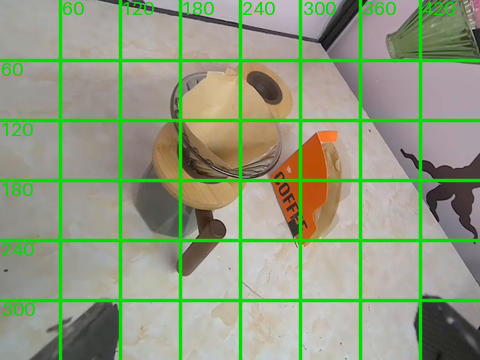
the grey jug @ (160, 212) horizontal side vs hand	left
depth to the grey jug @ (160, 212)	0.37 meters
